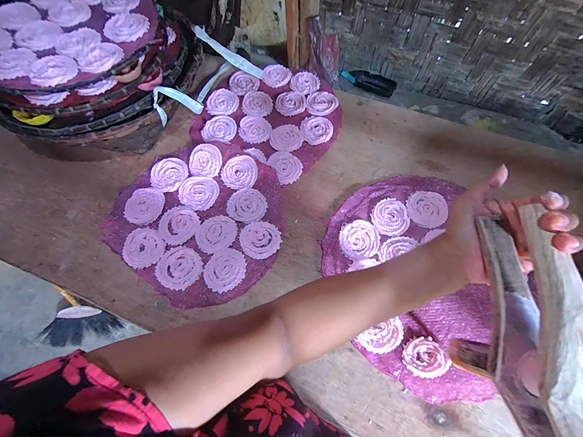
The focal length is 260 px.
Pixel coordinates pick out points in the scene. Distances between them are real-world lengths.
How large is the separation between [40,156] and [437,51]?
0.925 m

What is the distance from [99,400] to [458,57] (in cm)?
87.1

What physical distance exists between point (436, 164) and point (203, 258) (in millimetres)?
510

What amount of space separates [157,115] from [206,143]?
10.2 cm

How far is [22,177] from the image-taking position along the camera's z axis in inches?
21.38

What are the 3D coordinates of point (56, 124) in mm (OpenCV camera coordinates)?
(-448, -179, 494)

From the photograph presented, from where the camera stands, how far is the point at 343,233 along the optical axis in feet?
1.555

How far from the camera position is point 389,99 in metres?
0.734

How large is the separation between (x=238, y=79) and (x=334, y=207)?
1.376ft

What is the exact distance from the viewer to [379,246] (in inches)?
18.39

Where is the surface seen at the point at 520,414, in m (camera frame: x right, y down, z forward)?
(0.194, 0.166, 0.220)

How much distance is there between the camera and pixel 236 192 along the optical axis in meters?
0.523

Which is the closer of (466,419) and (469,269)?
(469,269)

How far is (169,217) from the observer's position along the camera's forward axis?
50.3 centimetres

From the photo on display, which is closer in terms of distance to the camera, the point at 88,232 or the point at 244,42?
the point at 88,232

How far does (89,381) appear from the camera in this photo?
153mm

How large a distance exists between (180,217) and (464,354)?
48.6cm

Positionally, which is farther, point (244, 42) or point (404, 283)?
point (244, 42)

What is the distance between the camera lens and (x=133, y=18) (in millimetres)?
523

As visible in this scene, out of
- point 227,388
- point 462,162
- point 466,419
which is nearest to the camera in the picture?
point 227,388

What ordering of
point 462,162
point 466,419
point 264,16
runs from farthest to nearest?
point 264,16
point 462,162
point 466,419

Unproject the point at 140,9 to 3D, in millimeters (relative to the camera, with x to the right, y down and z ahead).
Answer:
(-308, -428, 531)

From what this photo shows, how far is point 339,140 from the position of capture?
1.892ft
